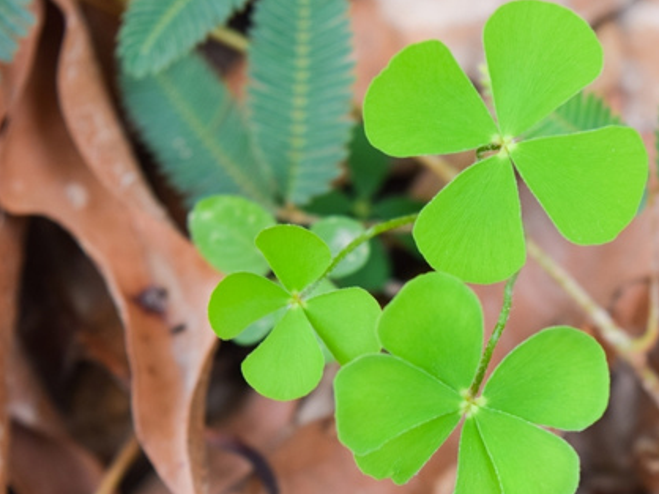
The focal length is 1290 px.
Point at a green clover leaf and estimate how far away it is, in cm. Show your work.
Position in the image: (298, 313)
Endpoints: (259, 234), (319, 379)
Apparent size = √((319 − 259)² + (379 − 234)²) = 157 px
Real size ≈ 1.4 cm
Depth = focal length × real size / apparent size = 1290 × 1.4 / 157 = 11.5 cm
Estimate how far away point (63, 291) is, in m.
0.16
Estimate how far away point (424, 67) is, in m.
0.11
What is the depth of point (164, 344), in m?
0.14
